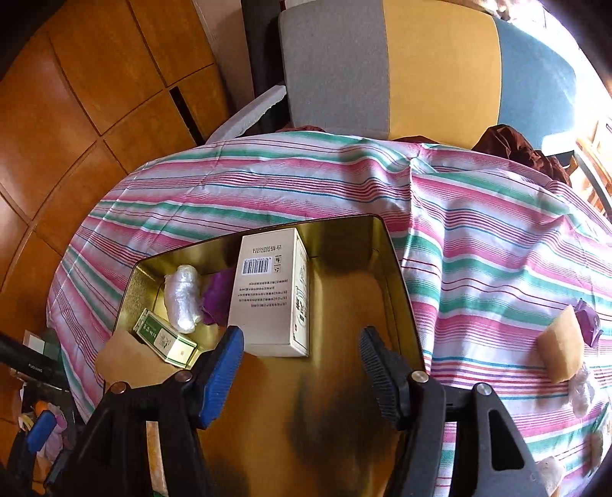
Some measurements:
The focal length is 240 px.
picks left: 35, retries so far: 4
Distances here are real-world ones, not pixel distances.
[request] how far between the point at x=463, y=112 and the point at x=149, y=200
[reply] approx. 0.911 m
[request] Checking: how far is the gold tray seen at x=398, y=275 from the cloth seen at x=478, y=268?
[reply] approx. 0.115 m
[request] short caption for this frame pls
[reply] Robot grippers over a gold tray
[request] If you measured straight from the white box seen at x=272, y=294 to the green pack seen at x=165, y=340 with a ruler, what would you get?
[reply] approx. 0.121 m
[request] distance camera the gold tray seen at x=398, y=275
[reply] approx. 0.156 m
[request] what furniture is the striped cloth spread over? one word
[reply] Table
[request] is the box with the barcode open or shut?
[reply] It's shut
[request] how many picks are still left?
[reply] There are 35 picks left.
